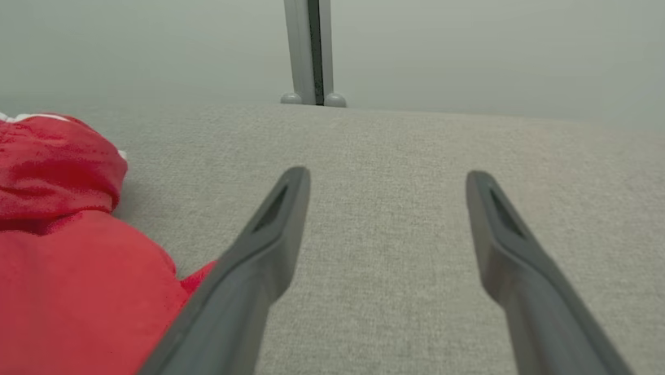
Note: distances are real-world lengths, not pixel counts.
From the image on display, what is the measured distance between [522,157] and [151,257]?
0.262 metres

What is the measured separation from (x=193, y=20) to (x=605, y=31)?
650mm

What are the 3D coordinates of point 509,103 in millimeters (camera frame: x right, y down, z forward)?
(303, -143, 639)

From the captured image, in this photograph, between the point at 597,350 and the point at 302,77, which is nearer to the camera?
the point at 597,350

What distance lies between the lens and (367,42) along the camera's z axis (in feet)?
2.065

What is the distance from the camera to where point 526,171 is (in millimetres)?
285

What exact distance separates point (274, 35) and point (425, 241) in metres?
0.521

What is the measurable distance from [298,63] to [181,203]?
45.6cm

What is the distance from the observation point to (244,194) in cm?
27.5

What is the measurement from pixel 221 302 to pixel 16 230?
18.8 cm

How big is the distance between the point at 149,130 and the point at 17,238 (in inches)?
6.91

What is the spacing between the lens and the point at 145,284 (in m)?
0.198

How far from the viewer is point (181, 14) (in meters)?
0.653

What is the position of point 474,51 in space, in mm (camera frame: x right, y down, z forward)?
(228, -219, 601)

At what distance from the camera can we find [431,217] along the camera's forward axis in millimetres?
247

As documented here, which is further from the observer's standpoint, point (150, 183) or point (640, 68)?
point (640, 68)

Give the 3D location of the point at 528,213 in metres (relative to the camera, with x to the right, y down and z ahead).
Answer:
(0.127, 0.017, 0.245)

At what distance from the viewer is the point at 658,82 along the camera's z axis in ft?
1.845

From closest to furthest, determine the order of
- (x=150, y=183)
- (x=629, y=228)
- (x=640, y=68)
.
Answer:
(x=629, y=228), (x=150, y=183), (x=640, y=68)

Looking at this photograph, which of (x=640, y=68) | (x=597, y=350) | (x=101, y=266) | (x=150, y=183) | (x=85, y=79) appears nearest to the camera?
(x=597, y=350)

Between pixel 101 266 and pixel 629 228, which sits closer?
pixel 101 266

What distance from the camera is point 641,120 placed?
0.604 metres

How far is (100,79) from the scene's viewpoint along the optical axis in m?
0.752
